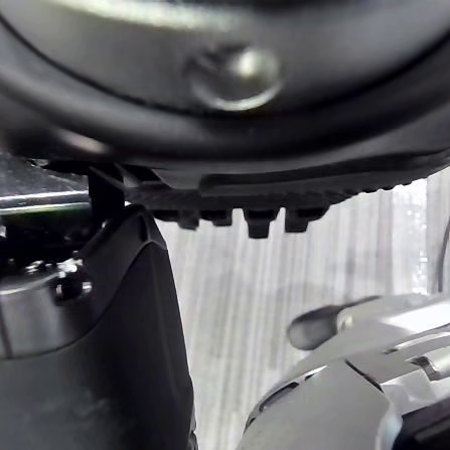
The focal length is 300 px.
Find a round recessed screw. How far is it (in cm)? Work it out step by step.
Pixel: (234, 80)
Endpoints: (188, 79), (281, 79)
Span in the image = 281 - 188 = 93 px
Real span: about 1.5 cm
Depth = focal length * real span / span in the image = 300 * 1.5 / 93 = 4.8 cm
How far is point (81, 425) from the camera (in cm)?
5.2
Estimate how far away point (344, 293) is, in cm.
55.8
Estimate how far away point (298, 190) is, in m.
0.071
